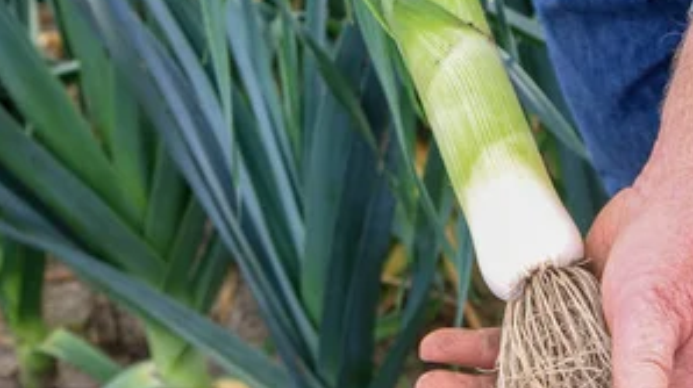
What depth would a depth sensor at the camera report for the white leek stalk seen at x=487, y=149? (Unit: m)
1.178 metres
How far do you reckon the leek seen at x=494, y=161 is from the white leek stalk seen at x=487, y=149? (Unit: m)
0.008 metres
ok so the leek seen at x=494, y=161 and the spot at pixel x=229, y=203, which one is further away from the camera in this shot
the spot at pixel x=229, y=203
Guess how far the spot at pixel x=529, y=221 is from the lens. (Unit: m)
1.152 metres
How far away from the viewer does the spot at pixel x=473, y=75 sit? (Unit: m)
1.209 metres
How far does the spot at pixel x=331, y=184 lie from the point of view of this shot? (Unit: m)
1.666 metres
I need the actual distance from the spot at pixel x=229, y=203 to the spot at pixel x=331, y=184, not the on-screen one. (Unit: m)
0.082 metres
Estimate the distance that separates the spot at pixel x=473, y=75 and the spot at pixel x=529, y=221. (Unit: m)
0.089 metres
